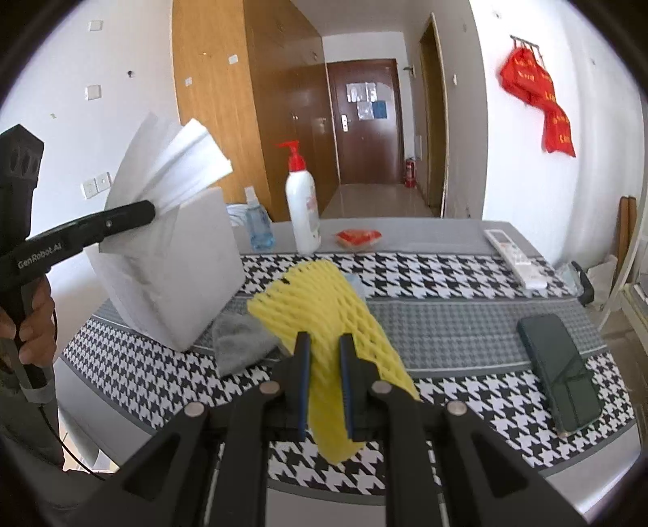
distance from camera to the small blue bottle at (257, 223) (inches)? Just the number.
18.3
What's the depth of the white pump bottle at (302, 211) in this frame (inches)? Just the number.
15.8
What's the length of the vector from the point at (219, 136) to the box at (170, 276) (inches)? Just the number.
57.4
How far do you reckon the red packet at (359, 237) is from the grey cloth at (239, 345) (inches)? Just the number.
10.8
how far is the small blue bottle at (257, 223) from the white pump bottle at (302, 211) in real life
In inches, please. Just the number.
4.4
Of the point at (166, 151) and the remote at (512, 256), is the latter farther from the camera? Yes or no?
yes
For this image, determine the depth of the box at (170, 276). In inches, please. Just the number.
9.7
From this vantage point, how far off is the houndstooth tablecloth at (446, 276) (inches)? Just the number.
13.6
